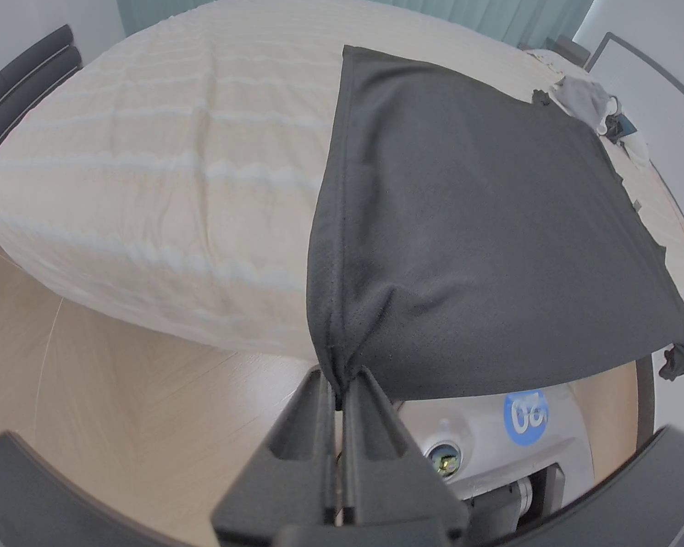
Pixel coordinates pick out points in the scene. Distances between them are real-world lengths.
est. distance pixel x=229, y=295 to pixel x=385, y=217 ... 12.4 centimeters
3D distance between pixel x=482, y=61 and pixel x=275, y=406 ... 97.1 centimeters
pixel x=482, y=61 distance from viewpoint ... 41.4 centimeters
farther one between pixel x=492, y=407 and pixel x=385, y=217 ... Pixel x=492, y=407
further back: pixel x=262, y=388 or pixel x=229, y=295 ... Pixel x=262, y=388
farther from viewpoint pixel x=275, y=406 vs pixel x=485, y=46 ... Pixel x=485, y=46
